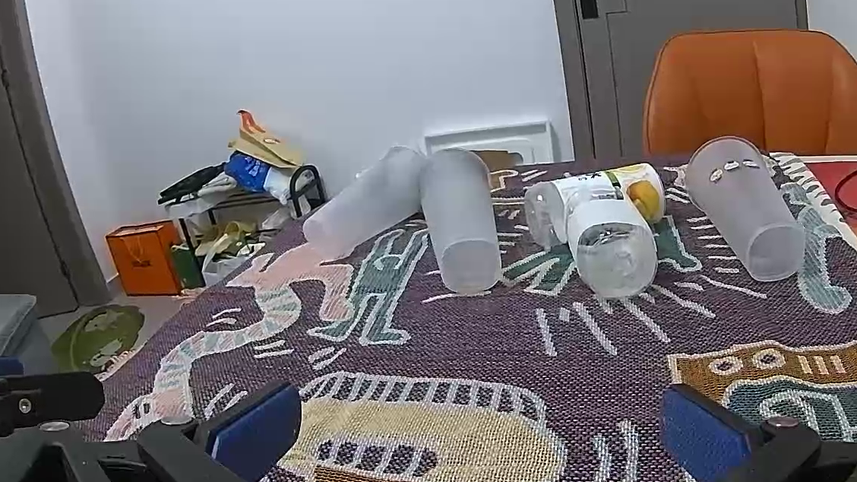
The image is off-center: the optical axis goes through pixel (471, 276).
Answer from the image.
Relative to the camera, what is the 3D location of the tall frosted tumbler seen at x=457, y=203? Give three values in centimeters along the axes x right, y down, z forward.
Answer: (-1.7, -4.5, 53.6)
